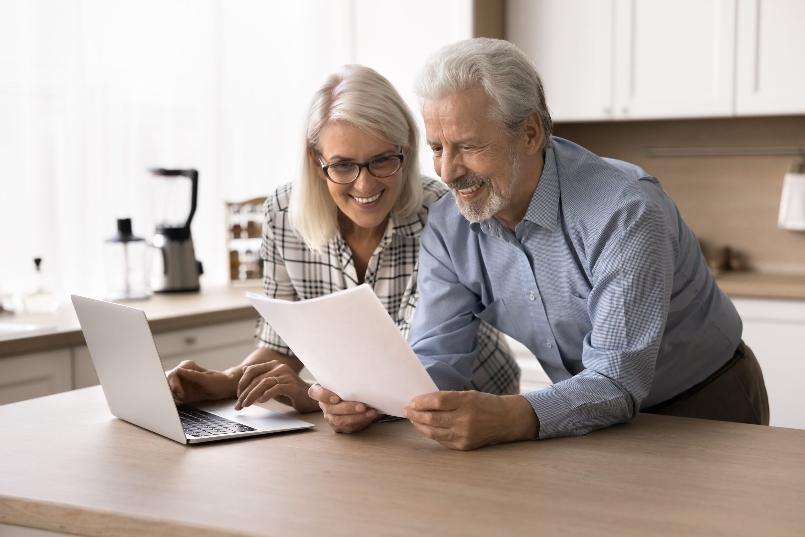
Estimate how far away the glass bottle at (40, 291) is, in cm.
240.6
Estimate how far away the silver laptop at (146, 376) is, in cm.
124.0
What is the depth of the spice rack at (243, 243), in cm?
321.9
